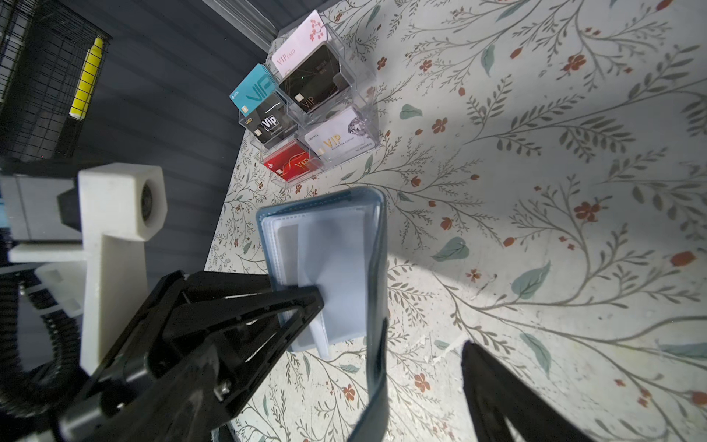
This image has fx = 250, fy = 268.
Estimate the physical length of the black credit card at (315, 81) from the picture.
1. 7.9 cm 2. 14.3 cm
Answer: 1
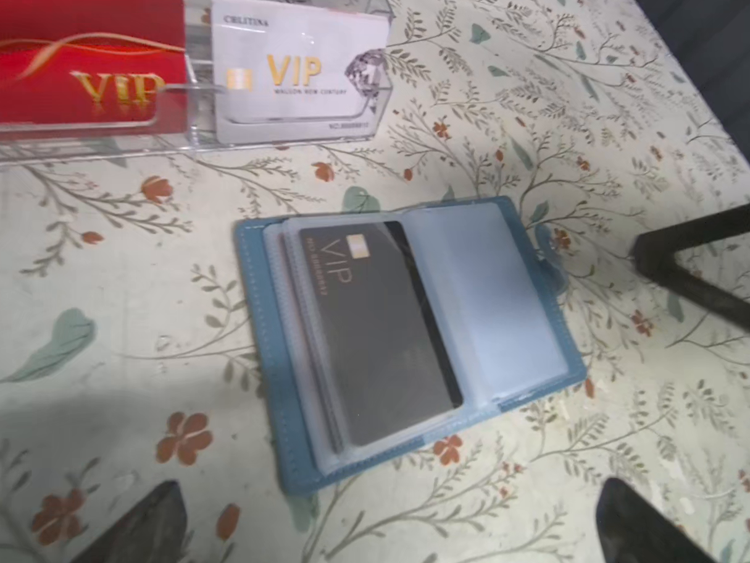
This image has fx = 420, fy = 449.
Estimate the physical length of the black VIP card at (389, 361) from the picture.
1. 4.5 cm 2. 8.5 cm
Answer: 2
